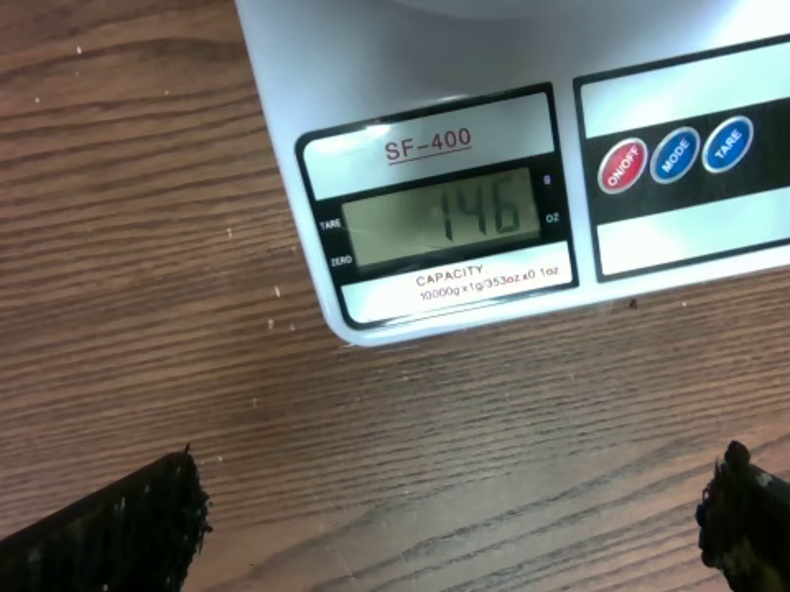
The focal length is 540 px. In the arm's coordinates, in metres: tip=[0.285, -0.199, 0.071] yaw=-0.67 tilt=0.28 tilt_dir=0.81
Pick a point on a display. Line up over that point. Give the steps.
Display: at (469, 212)
Spot straight below the gripper: (457, 357)
Offset right in the image ≈ 0.003 m
Offset up in the image ≈ 0.046 m
Image right, in the arm's axes = (cos(yaw), sin(yaw)) = (cos(-0.67), sin(-0.67)) = (0.784, -0.621)
Image up, in the arm's axes = (-sin(yaw), cos(yaw)) = (0.621, 0.784)
Move = offset right * image right + offset up * image up = 0.003 * (0.784, -0.621) + 0.046 * (0.621, 0.784) = (0.031, 0.034) m
New position = tip + move = (0.285, -0.199) + (0.031, 0.034) = (0.316, -0.165) m
Distance to move = sqrt(0.031^2 + 0.034^2) = 0.046 m
Lined up before the move (within 0.02 m)? 0.046 >= 0.02, so no
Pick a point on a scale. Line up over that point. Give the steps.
Scale: at (553, 155)
Spot straight below the gripper: (457, 357)
Offset right in the image ≈ 0.025 m
Offset up in the image ≈ 0.062 m
Image right, in the arm's axes = (cos(yaw), sin(yaw)) = (cos(-0.67), sin(-0.67)) = (0.784, -0.621)
Image up, in the arm's axes = (-sin(yaw), cos(yaw)) = (0.621, 0.784)
Move = offset right * image right + offset up * image up = 0.025 * (0.784, -0.621) + 0.062 * (0.621, 0.784) = (0.058, 0.033) m
New position = tip + move = (0.285, -0.199) + (0.058, 0.033) = (0.343, -0.166) m
Distance to move = sqrt(0.058^2 + 0.033^2) = 0.067 m
Lined up before the move (within 0.02 m)? 0.067 >= 0.02, so no
